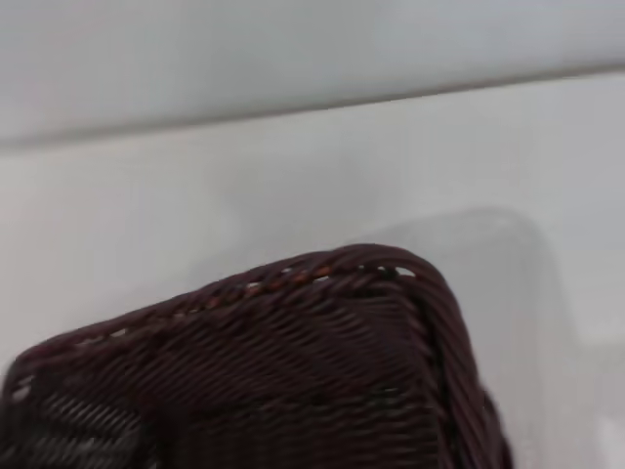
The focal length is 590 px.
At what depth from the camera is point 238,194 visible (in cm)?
44.5

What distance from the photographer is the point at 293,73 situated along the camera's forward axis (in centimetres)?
41.7

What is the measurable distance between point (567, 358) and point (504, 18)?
200mm

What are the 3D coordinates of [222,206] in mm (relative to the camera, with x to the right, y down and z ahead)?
(-73, -22, 445)

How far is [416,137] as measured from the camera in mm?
400

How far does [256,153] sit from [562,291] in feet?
0.77

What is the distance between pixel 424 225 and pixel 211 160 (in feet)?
0.58

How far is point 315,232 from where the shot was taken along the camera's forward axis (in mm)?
416

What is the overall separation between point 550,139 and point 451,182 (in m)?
0.06

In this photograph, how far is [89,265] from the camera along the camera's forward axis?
1.492 feet

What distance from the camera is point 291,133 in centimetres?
44.1

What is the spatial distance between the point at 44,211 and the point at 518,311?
0.36 meters

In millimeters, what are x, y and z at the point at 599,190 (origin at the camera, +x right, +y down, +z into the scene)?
(166, -27, 354)

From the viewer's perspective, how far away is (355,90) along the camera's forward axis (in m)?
0.42

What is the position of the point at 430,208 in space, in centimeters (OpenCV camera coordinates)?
(7.3, -1.8, 38.8)

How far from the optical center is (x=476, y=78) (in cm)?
39.0

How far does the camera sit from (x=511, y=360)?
1.124 feet

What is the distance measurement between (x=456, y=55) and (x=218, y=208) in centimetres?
20.0
